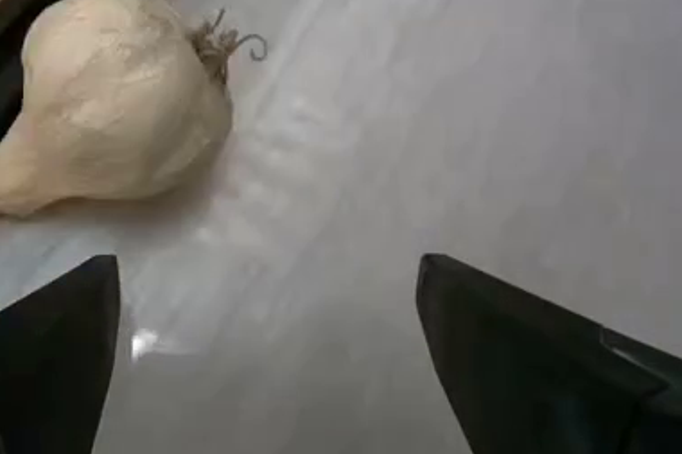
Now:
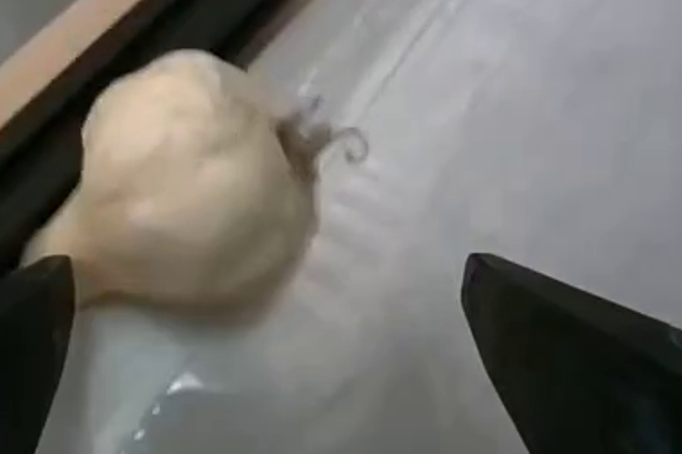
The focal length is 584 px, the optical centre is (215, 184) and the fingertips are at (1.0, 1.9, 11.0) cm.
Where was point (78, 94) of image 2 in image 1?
[4, 33]
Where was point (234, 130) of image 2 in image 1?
[153, 42]
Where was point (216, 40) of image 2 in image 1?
out of view
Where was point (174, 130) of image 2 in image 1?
[102, 45]
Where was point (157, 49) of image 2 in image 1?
out of view
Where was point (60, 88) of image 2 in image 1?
out of view
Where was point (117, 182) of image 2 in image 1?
[55, 97]
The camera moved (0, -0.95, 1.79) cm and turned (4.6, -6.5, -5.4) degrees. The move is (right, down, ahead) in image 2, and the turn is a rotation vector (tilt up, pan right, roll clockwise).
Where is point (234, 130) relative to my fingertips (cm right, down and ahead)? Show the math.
Match in image 1: (153, 42)
Lens distortion: small
With the camera's turn undone = (153, 42) rotated by (-4.6, 6.5, 5.4) degrees = (231, 89)
Shift in y = 89 - 130 = -41 px
Pixels from centre = 89 - 184 = -95 px
Depth = (focal length * move down - pixels from centre * move ahead) / shift = (584 * (-0.95) - (-95) * 1.79) / (-41) = (-554.8 - (-170.05)) / (-41) = -384.75 / (-41) = 9.4 cm
Right of the camera = (x - centre x) * depth / focal length = (234 - 215) * 9.4 / 584 = 0.3 cm
Down from the camera = (y - centre y) * depth / focal length = (130 - 184) * 9.4 / 584 = -0.9 cm
From the fingertips = (right, down, depth) - fingertips = (0.3, -0.9, 9.4) - (1.0, 1.9, 11.0) = (-0.7, -2.8, -1.6) cm
Would closing now pinch that exact spot? no
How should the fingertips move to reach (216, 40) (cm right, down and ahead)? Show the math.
Match in image 1: out of view, so can't triangulate
Depth by eye: about 14.2 cm
Right of the camera = (x - centre x) * depth / focal length = (216 - 215) * 14.2 / 584 = 0.0 cm
Down from the camera = (y - centre y) * depth / focal length = (40 - 184) * 14.2 / 584 = -3.5 cm
From the fingertips = (right, down, depth) - fingertips = (0.0, -3.5, 14.2) - (1.0, 1.9, 11.0) = (-1.0, -5.4, 3.2) cm
Would closing now pinch that exact spot? no
